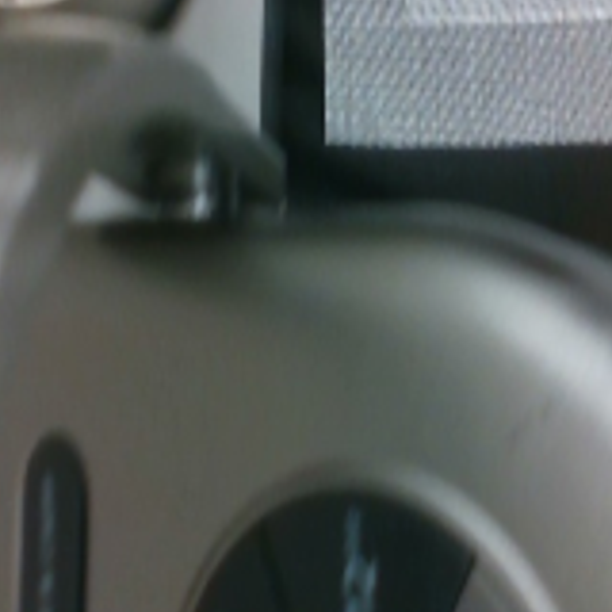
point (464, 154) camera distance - 46.4cm.
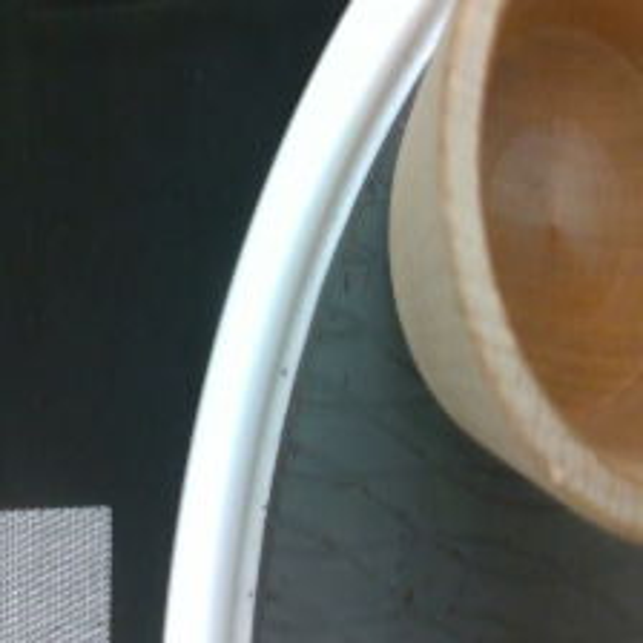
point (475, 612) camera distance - 14.6cm.
